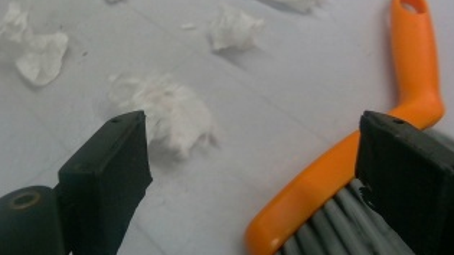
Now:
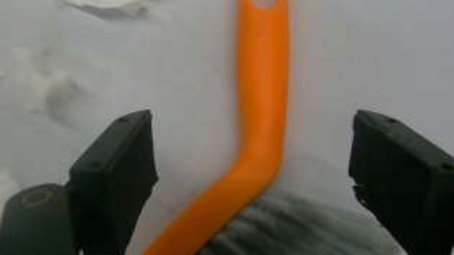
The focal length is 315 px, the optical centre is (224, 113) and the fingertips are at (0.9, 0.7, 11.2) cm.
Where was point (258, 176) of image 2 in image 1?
[430, 110]
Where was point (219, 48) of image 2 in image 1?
[369, 41]
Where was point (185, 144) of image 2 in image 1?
[341, 97]
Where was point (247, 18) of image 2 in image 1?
[399, 18]
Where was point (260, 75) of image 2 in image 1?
[414, 52]
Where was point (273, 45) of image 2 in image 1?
[423, 35]
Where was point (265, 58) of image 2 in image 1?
[418, 42]
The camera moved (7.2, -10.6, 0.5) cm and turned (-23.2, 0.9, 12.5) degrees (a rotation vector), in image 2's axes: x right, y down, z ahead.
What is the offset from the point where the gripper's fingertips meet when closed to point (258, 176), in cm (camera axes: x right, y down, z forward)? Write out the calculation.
Same point in image 1: (430, 110)
Lens distortion: small
With the camera's turn undone = (430, 110) rotated by (23.2, -0.9, -12.5) degrees = (427, -76)
Disparity in y = -76 - 176 = -252 px
Pixels from centre = -76 - 113 = -189 px
Depth = (focal length * move down - pixels from centre * move ahead) / disparity = (315 * (-10.6) - (-189) * 0.5) / (-252) = (-3339 - (-94.5)) / (-252) = -3244.5 / (-252) = 12.9 cm
Right of the camera = (x - centre x) * depth / focal length = (258 - 224) * 12.9 / 315 = 1.4 cm
Down from the camera = (y - centre y) * depth / focal length = (176 - 113) * 12.9 / 315 = 2.6 cm
From the fingertips = (right, down, depth) - fingertips = (1.4, 2.6, 12.9) - (0.9, 0.7, 11.2) = (0.5, 1.9, 1.7) cm
Would closing now pinch that exact spot? no
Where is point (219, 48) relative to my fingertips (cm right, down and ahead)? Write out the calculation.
Same point in image 1: (369, 41)
Lens distortion: small
With the camera's turn undone = (369, 41) rotated by (23.2, -0.9, -12.5) degrees = (357, -154)
Disparity in y = -154 - 48 = -202 px
Pixels from centre = -154 - 113 = -267 px
Depth = (focal length * move down - pixels from centre * move ahead) / disparity = (315 * (-10.6) - (-267) * 0.5) / (-202) = (-3339 - (-133.5)) / (-202) = -3205.5 / (-202) = 15.9 cm
Right of the camera = (x - centre x) * depth / focal length = (219 - 224) * 15.9 / 315 = -0.3 cm
Down from the camera = (y - centre y) * depth / focal length = (48 - 113) * 15.9 / 315 = -3.3 cm
From the fingertips = (right, down, depth) - fingertips = (-0.3, -3.3, 15.9) - (0.9, 0.7, 11.2) = (-1.2, -4.0, 4.7) cm
Would closing now pinch that exact spot? no
